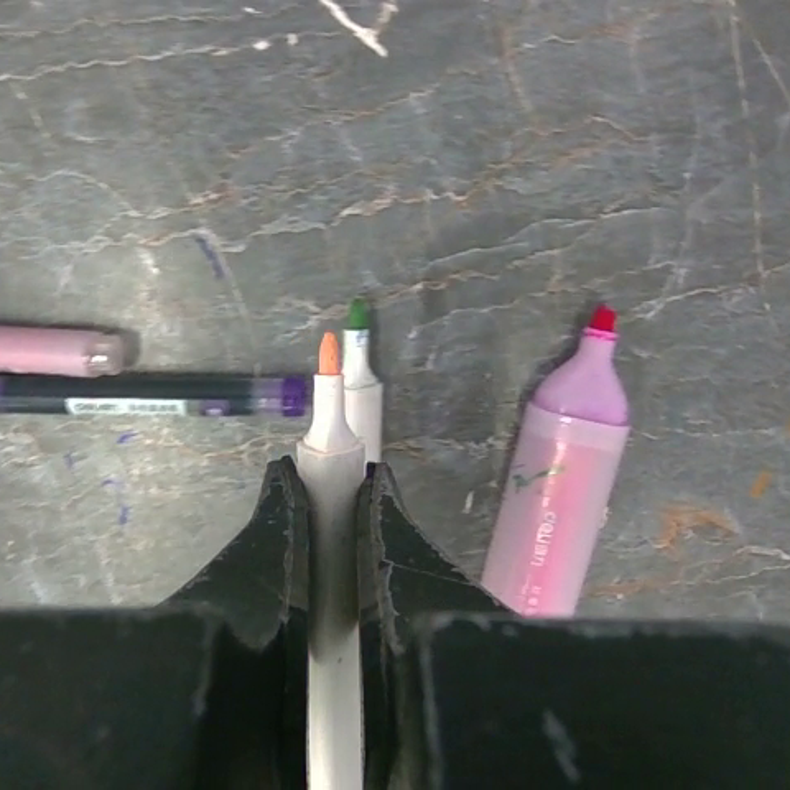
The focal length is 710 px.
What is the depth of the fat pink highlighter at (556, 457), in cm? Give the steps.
Physical span ≈ 2.3 cm
Opposite edges: (516, 447), (615, 474)
Apparent span = √((615 − 516)² + (474 − 447)²) = 103 px
Distance from the camera = focal length × physical span ÷ apparent span = 710 × 2.3 ÷ 103 = 15.9 cm
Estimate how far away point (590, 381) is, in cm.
15.9
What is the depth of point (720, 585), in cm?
17.9
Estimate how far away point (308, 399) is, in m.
0.177
